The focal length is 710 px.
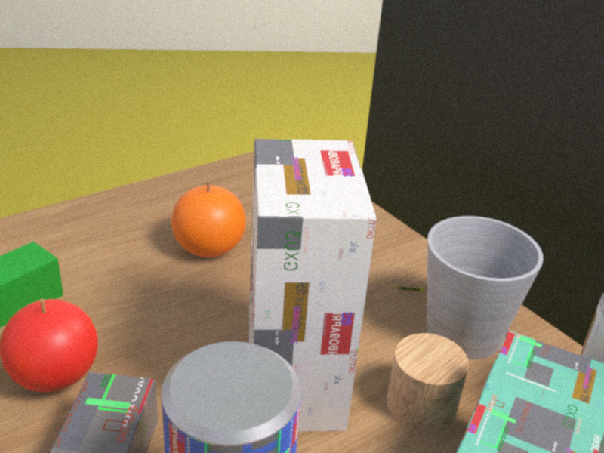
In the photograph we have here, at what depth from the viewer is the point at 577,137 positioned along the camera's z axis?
2.194 ft

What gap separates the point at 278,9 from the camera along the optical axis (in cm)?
281.0

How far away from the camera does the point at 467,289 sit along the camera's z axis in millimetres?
495

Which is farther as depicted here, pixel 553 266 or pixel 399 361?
pixel 553 266

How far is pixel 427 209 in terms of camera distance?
86.6 centimetres

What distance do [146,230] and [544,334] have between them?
1.174ft

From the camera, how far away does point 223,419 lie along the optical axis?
0.32m

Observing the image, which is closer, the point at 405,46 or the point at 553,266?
the point at 553,266

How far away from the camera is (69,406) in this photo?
478 millimetres

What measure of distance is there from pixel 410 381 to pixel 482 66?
1.312ft

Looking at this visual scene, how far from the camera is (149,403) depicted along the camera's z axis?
0.44 meters

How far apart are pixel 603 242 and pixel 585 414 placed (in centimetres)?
33.6

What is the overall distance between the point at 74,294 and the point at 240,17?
7.867 feet

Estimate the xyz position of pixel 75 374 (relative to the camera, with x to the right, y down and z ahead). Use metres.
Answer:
(-0.149, 0.098, 0.470)

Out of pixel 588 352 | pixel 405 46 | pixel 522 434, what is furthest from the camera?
pixel 405 46

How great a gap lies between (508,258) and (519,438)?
209 mm

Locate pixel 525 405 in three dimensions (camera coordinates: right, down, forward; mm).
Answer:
(120, 96, 384)

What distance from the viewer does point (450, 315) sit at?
52.0 cm

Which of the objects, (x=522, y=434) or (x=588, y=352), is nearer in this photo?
(x=522, y=434)

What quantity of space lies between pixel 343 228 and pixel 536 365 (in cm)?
14.0

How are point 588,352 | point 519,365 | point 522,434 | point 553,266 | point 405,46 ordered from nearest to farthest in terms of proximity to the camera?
point 522,434 < point 519,365 < point 588,352 < point 553,266 < point 405,46

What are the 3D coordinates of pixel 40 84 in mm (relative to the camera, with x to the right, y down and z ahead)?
(-905, -492, 2470)

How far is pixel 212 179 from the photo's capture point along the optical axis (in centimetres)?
74.6
